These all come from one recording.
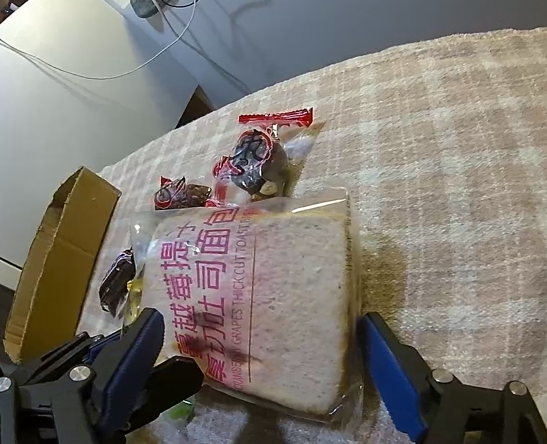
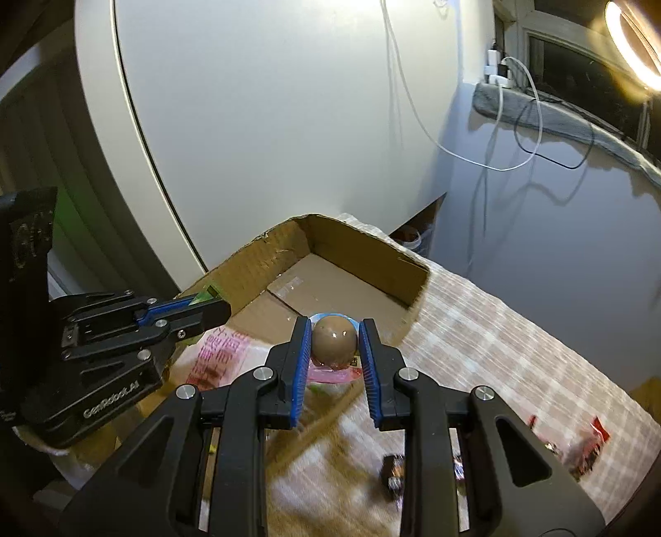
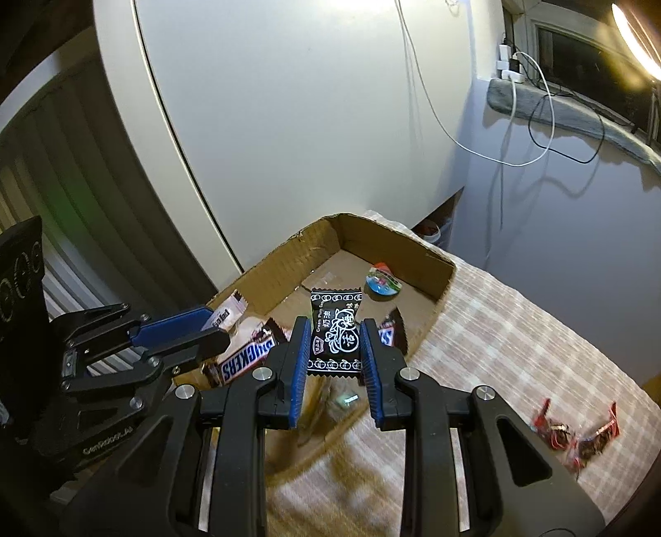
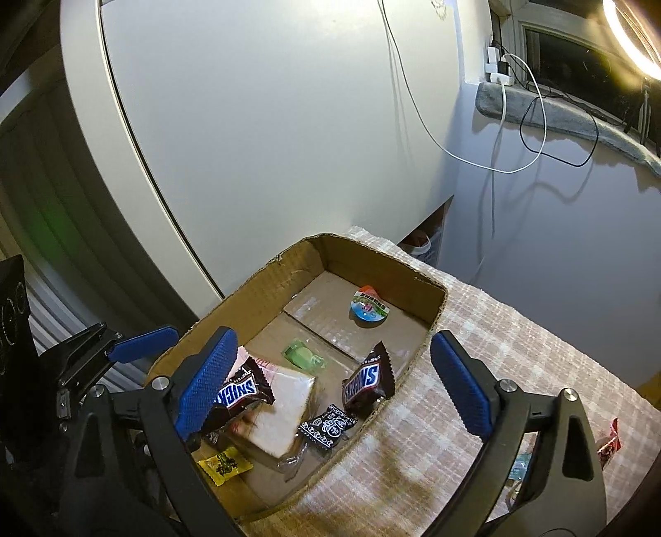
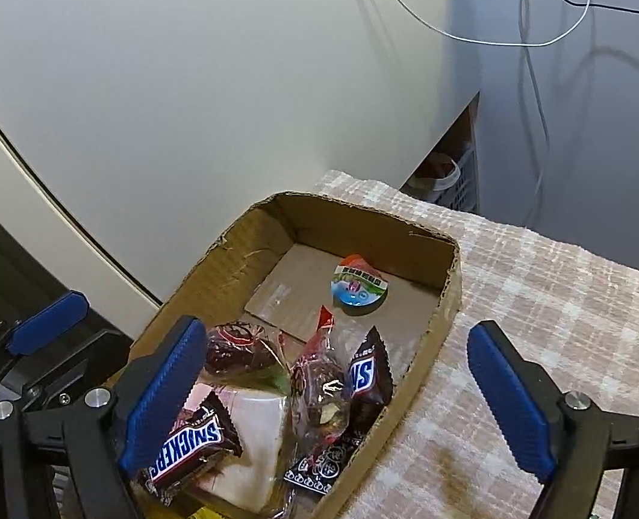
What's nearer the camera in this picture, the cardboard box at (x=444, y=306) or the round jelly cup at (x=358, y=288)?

The cardboard box

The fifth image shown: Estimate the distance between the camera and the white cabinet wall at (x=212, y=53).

256 mm

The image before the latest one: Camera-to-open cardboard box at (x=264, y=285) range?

268 mm

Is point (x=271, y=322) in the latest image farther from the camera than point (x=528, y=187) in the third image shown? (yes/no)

No

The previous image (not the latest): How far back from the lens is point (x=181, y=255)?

229 mm

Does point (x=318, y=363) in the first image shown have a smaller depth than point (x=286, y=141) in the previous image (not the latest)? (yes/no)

Yes

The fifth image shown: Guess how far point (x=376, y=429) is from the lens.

163 mm

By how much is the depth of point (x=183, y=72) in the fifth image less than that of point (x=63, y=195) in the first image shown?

142 mm

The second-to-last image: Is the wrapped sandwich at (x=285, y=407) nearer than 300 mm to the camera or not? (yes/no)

Yes

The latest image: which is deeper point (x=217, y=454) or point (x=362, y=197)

Point (x=362, y=197)

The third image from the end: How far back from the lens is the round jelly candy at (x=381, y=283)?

271 mm

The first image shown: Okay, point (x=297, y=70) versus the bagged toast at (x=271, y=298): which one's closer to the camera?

The bagged toast at (x=271, y=298)

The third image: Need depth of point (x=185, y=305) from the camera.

420 mm

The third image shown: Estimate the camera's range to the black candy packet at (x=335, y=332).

123 mm

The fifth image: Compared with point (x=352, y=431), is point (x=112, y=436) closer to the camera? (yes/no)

Yes

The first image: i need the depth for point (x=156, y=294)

124 mm

